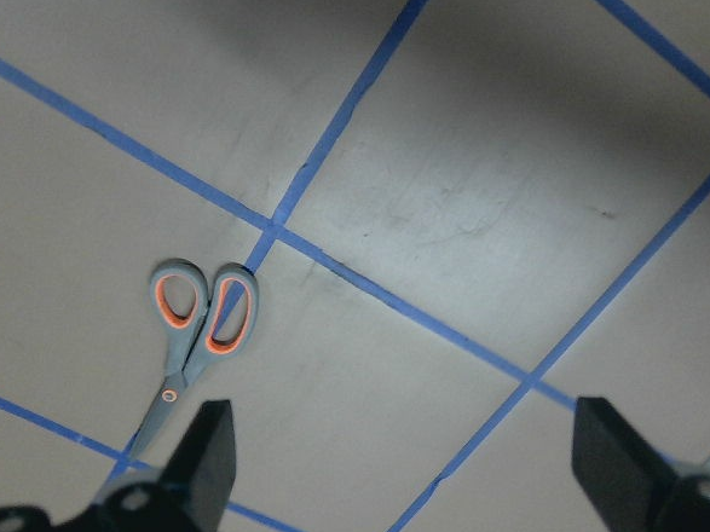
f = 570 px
Q: Would you say point column 80, row 522 sits under 7 cm away from the camera? Write 1 for yes and 0 for no.
A: 0
Q: how far away is point column 553, row 227 from the camera in this shot
A: roughly 40.5 cm
Q: What's the range from the camera to point column 45, row 331?
A: roughly 44.0 cm
